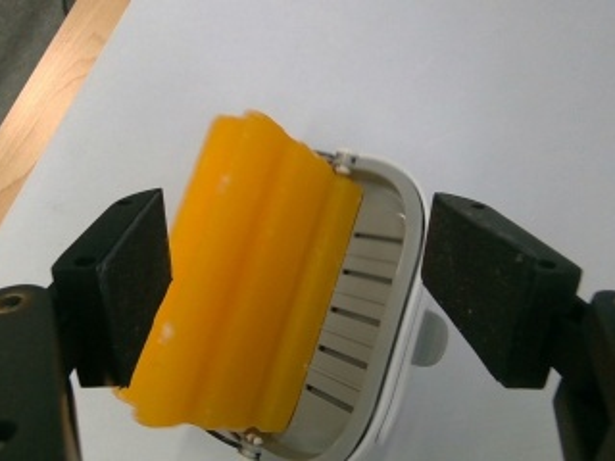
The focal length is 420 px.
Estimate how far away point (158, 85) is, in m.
0.261
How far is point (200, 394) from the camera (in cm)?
14.4
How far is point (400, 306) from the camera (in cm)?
15.9
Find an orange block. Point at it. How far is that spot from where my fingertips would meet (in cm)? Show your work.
Where the fingertips would meet: at (306, 238), depth ≈ 11.2 cm
Orange block: at (268, 214), depth ≈ 15.5 cm
Forward = object depth - fingertip depth = 15.5 - 11.2 = 4.3 cm
Right of the fingertips ≈ -1.0 cm
Down from the fingertips ≈ -0.8 cm
Straight-line distance = √(forward² + right² + down²) = √(4.3² + (-1.0)² + (-0.8)²) = 4.5 cm
